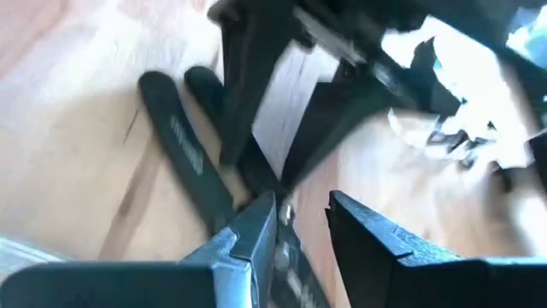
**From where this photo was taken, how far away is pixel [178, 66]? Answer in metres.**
0.157

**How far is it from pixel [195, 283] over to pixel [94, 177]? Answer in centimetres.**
10.3

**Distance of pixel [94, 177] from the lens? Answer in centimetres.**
11.4

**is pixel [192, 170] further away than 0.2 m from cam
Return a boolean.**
false

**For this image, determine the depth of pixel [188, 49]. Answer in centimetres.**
16.5

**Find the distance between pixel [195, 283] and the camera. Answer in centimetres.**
3.5

